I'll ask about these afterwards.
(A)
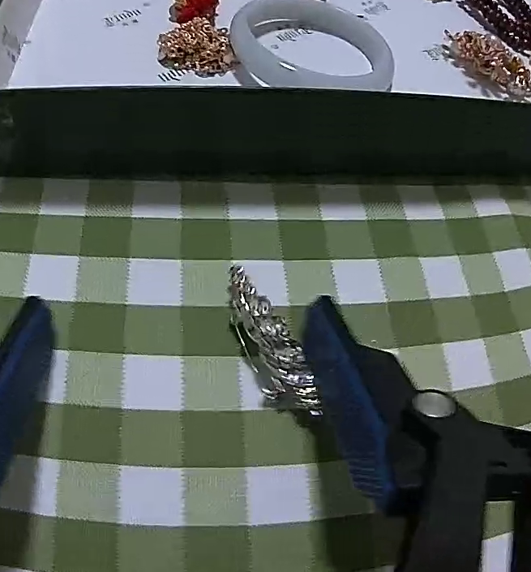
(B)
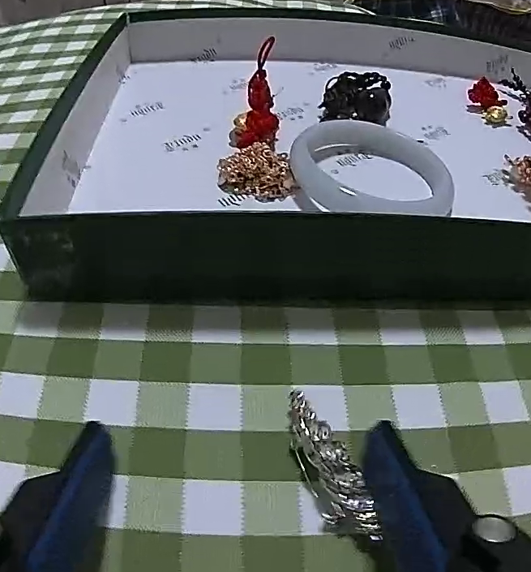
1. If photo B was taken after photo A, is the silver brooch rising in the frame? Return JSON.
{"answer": "no"}
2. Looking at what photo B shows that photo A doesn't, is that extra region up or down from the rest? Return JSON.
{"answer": "up"}
